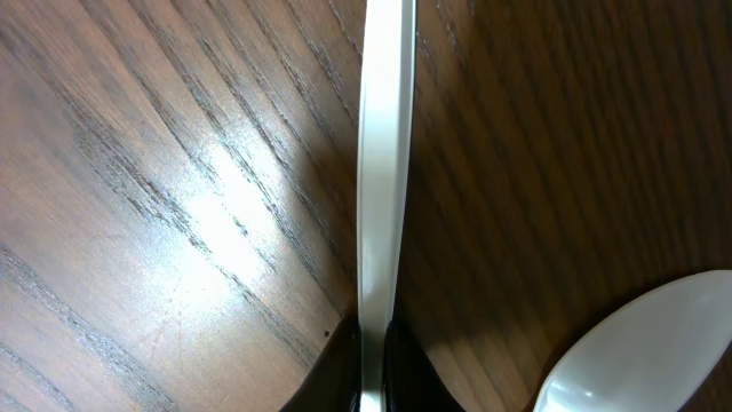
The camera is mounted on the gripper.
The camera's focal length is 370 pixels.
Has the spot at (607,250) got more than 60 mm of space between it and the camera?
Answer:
Yep
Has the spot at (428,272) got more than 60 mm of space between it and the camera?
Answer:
Yep
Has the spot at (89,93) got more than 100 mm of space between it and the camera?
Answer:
Nope
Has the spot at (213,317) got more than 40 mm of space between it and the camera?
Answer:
Yep
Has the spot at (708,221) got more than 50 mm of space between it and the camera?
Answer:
Yep
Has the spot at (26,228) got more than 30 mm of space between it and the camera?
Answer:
Yep
